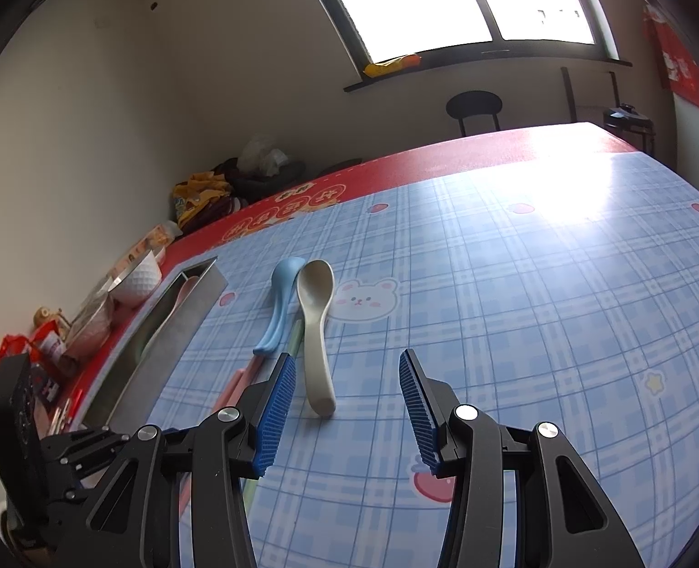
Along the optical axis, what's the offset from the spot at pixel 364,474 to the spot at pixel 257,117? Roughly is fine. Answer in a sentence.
I'd say 103 centimetres.

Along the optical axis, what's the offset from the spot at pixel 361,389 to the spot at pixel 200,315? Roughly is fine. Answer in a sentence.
I'd say 14 centimetres.

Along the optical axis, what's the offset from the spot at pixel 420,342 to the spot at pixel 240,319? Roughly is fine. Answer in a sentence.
I'd say 10 centimetres.

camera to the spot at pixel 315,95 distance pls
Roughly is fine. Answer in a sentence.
I'd say 106 centimetres.

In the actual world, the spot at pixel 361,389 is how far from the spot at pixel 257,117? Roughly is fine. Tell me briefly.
Best guess: 139 centimetres.

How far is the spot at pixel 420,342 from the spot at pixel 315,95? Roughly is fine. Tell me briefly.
Somewhere around 127 centimetres.

